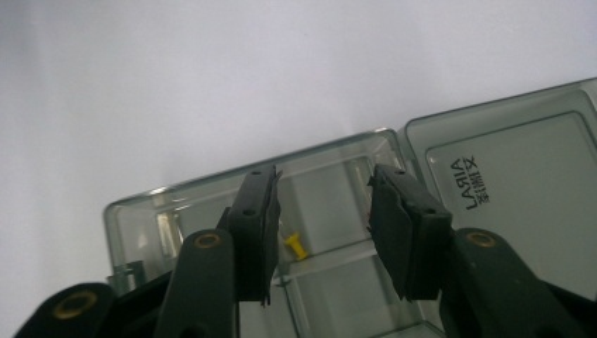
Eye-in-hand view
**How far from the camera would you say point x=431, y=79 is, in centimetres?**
approximately 18.6 cm

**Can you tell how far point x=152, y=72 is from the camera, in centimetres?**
approximately 18.3 cm

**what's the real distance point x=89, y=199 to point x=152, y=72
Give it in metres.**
approximately 0.081 m

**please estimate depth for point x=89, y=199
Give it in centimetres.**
approximately 16.9 cm

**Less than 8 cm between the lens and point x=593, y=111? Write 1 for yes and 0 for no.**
0

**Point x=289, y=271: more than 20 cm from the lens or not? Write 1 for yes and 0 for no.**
0

